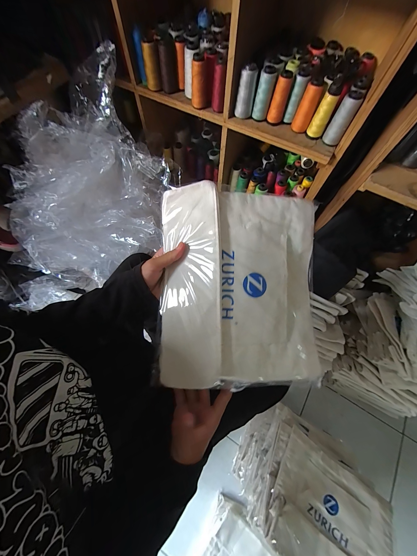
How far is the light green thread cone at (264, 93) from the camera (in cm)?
56.1
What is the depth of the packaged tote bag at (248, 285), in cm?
30.6
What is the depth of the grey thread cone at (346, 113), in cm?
53.1
